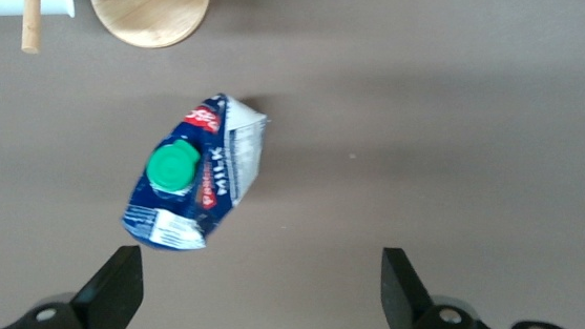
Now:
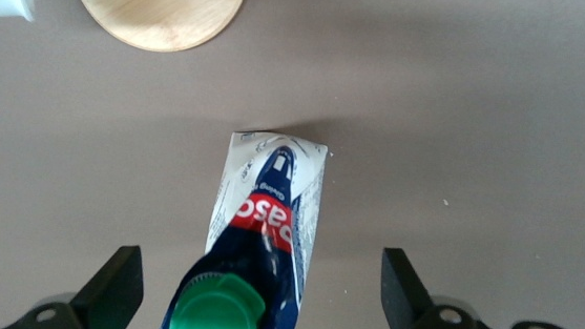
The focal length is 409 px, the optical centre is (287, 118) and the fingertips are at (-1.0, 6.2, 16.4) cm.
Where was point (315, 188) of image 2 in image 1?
[249, 133]
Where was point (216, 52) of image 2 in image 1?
[187, 48]
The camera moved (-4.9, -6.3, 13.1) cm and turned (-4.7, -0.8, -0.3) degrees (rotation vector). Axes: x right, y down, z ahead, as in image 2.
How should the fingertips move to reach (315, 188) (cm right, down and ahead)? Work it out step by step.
Same point in image 1: (249, 133)
Lens distortion: small
With the camera's turn undone = (249, 133) rotated by (4.7, 0.8, 0.3) degrees = (255, 99)
Parallax in y = 99 - 188 = -89 px
Pixels from centre = 99 - 118 = -19 px
Depth = (focal length * move down - pixels from centre * move ahead) / parallax = (409 * (-6.3) - (-19) * 13.1) / (-89) = (-2576.7 - (-248.9)) / (-89) = -2327.8 / (-89) = 26.2 cm
Right of the camera = (x - centre x) * depth / focal length = (315 - 287) * 26.2 / 409 = 1.8 cm
Down from the camera = (y - centre y) * depth / focal length = (188 - 118) * 26.2 / 409 = 4.5 cm
From the fingertips = (right, down, depth) - fingertips = (1.8, 4.5, 26.2) - (-1.0, 6.2, 16.4) = (2.8, -1.7, 9.8) cm
Between the fingers? no
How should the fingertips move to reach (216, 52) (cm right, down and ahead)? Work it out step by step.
Same point in image 1: (187, 48)
Lens distortion: small
With the camera's turn undone = (187, 48) rotated by (4.7, 0.8, 0.3) degrees = (192, 13)
Parallax in y = 13 - 52 = -39 px
Pixels from centre = 13 - 118 = -105 px
Depth = (focal length * move down - pixels from centre * move ahead) / parallax = (409 * (-6.3) - (-105) * 13.1) / (-39) = (-2576.7 - (-1375.5)) / (-39) = -1201.2 / (-39) = 30.8 cm
Right of the camera = (x - centre x) * depth / focal length = (216 - 287) * 30.8 / 409 = -5.3 cm
Down from the camera = (y - centre y) * depth / focal length = (52 - 118) * 30.8 / 409 = -5.0 cm
From the fingertips = (right, down, depth) - fingertips = (-5.3, -5.0, 30.8) - (-1.0, 6.2, 16.4) = (-4.3, -11.2, 14.4) cm
Between the fingers? no
